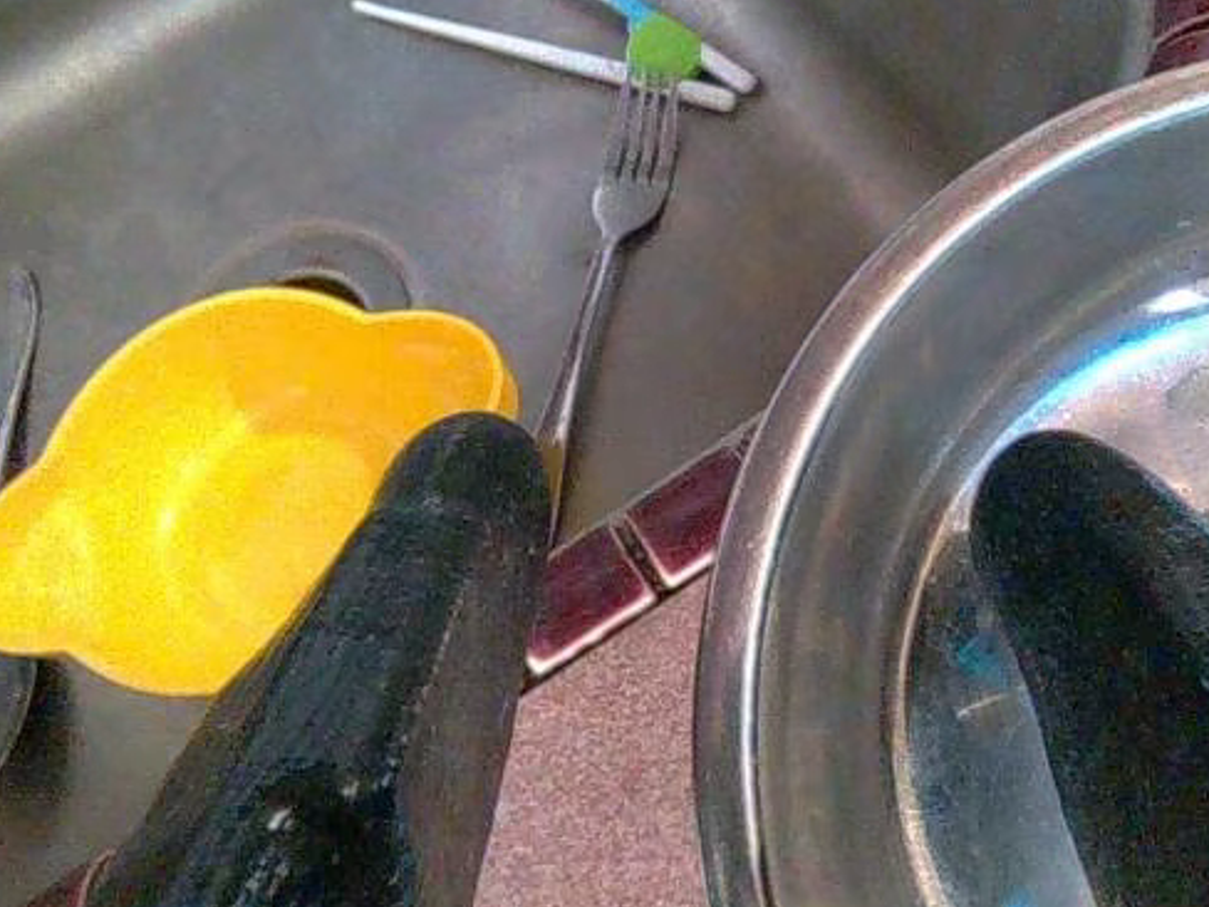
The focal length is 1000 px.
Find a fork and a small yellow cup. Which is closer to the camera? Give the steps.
Fork: pixel (610, 236), depth ~ 32.9 cm
Small yellow cup: pixel (214, 486), depth ~ 27.0 cm
Depths: 27.0 < 32.9
Answer: small yellow cup
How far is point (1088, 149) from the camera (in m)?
0.114
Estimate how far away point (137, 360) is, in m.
0.269
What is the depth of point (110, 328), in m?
0.350
